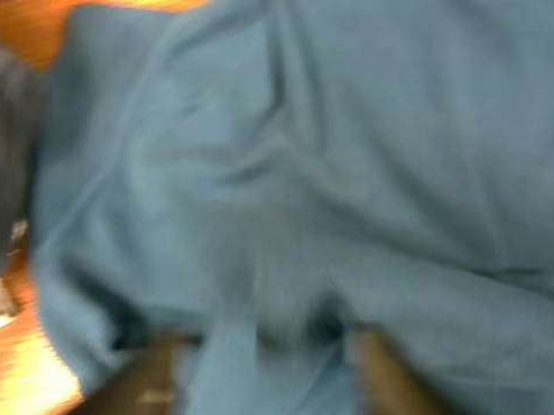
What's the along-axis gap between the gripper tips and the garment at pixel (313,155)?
0.137 metres
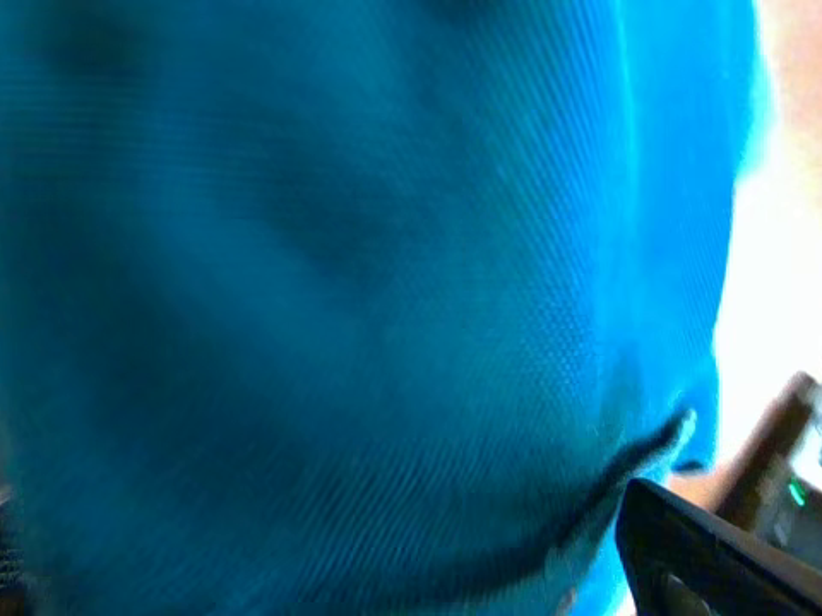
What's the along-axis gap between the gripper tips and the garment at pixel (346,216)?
0.037 metres
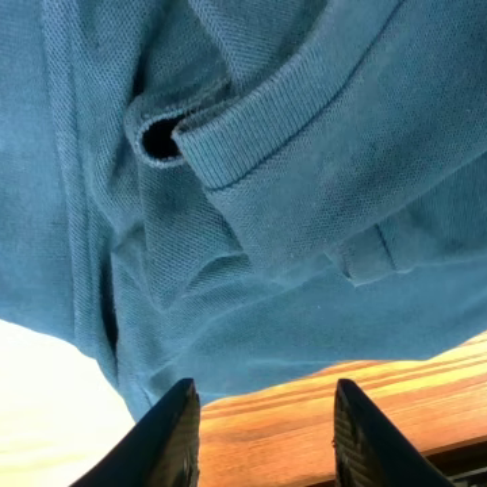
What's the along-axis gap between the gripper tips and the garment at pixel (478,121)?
0.091 metres
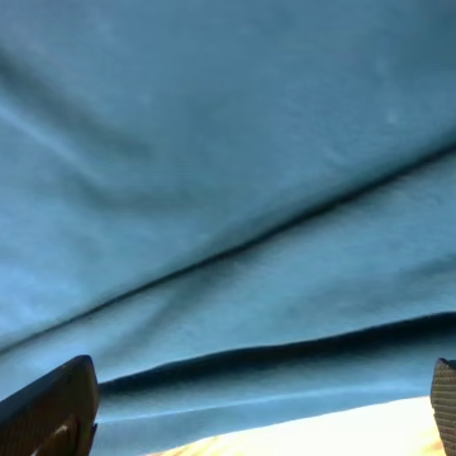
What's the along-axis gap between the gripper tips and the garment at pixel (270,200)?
0.099 metres
